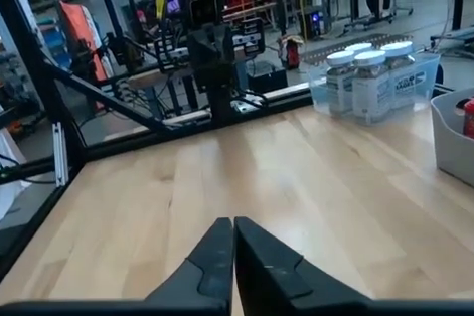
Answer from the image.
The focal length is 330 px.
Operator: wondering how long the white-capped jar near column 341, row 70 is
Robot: ~11.0cm
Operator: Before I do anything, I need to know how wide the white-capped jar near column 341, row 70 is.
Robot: ~4.6cm
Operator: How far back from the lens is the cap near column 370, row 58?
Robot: ~50.8cm
